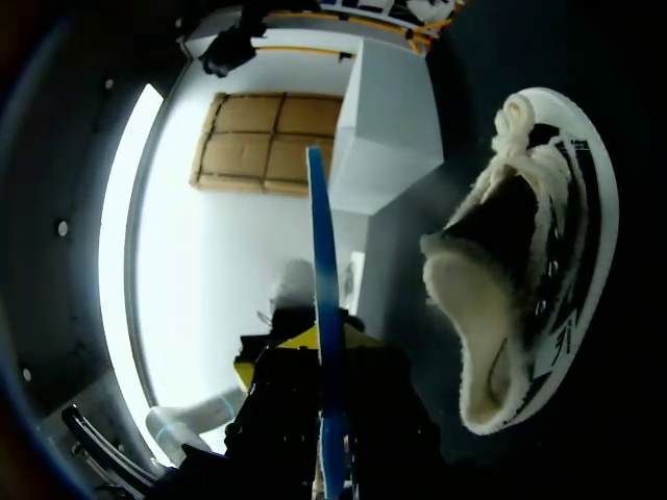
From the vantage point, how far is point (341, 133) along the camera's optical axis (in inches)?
24.30

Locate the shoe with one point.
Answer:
[521, 282]

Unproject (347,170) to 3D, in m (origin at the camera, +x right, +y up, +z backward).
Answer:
(0.022, 0.132, -0.366)

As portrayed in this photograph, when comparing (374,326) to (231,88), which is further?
(231,88)

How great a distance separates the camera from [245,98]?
1.32 m

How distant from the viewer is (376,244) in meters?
0.57

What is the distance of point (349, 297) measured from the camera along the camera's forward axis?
4.561ft

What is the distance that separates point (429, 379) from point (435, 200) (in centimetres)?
25.9

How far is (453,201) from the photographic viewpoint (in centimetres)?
25.6

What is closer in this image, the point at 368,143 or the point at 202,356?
the point at 368,143

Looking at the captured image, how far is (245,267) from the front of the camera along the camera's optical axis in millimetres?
1434

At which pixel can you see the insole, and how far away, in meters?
(324, 302), 0.082 meters

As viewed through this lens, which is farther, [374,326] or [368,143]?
[374,326]

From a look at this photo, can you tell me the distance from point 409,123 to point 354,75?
0.26 metres

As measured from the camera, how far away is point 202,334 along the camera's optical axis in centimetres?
139.0

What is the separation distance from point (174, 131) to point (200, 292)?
1.41 meters

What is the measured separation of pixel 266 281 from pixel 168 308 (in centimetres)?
92.0

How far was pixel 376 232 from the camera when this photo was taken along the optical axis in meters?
0.58

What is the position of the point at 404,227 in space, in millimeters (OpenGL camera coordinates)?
(134, 37, -409)
